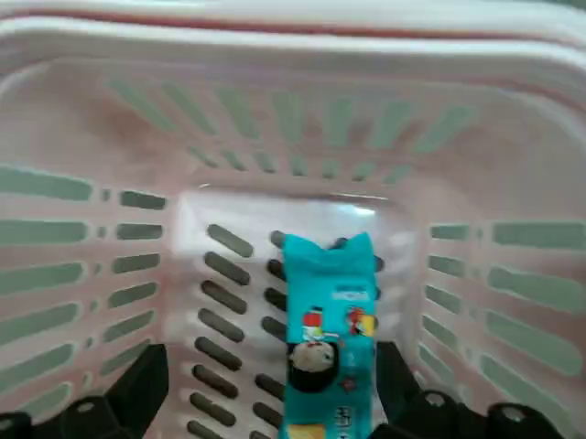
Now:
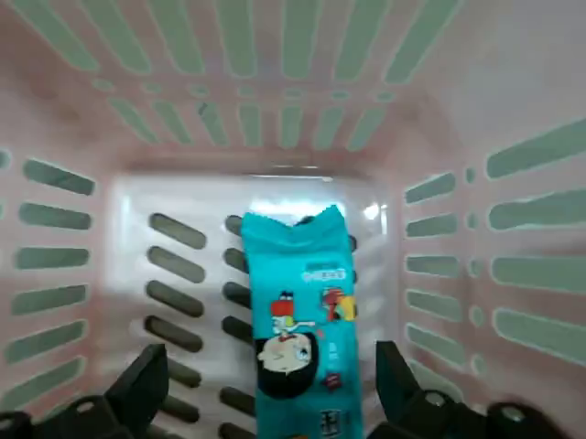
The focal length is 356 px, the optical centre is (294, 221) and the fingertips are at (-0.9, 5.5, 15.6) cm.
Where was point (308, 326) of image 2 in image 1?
[333, 337]
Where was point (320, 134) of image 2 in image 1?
[357, 174]
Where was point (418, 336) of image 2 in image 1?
[426, 354]
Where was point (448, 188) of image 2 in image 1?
[461, 237]
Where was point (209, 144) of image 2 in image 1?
[262, 172]
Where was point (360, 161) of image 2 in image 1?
[392, 193]
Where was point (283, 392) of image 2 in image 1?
[307, 387]
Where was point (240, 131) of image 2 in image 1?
[288, 168]
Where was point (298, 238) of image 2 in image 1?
[331, 260]
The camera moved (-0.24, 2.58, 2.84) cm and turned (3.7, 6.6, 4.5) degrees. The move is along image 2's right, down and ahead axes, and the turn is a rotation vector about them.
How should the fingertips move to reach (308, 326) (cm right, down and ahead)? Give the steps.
Match in image 1: (333, 337)
Lens distortion: small
Without the rotation = (333, 337) rotated by (-3.7, -6.6, -4.5) degrees = (302, 360)
Parallax in y = 360 - 326 = 34 px
Pixels from centre = 360 - 221 = 139 px
Depth = (focal length × move down - pixels from centre × move ahead) / parallax = (356 × 2.58 - 139 × 2.84) / 34 = (918.48 - 394.76) / 34 = 523.72 / 34 = 15.4 cm
Right of the camera = (x - centre x) × depth / focal length = (308 - 294) × 15.4 / 356 = 0.6 cm
Down from the camera = (y - centre y) × depth / focal length = (326 - 221) × 15.4 / 356 = 4.5 cm
From the fingertips = (right, down, depth) - fingertips = (0.6, 4.5, 15.4) - (-0.9, 5.5, 15.6) = (1.5, -1.0, -0.2) cm
Between the fingers? yes
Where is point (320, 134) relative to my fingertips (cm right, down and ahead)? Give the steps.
Match in image 1: (357, 174)
Lens distortion: small
Without the rotation = (357, 174) rotated by (-3.7, -6.6, -4.5) degrees = (312, 195)
Parallax in y = 195 - 134 = 61 px
Pixels from centre = 195 - 221 = -26 px
Depth = (focal length × move down - pixels from centre × move ahead) / parallax = (356 × 2.58 - (-26) × 2.84) / 61 = (918.48 - (-73.84)) / 61 = 992.32 / 61 = 16.3 cm
Right of the camera = (x - centre x) × depth / focal length = (320 - 294) × 16.3 / 356 = 1.2 cm
Down from the camera = (y - centre y) × depth / focal length = (134 - 221) × 16.3 / 356 = -4.0 cm
From the fingertips = (right, down, depth) - fingertips = (1.2, -4.0, 16.3) - (-0.9, 5.5, 15.6) = (2.1, -9.5, 0.7) cm
Between the fingers? no
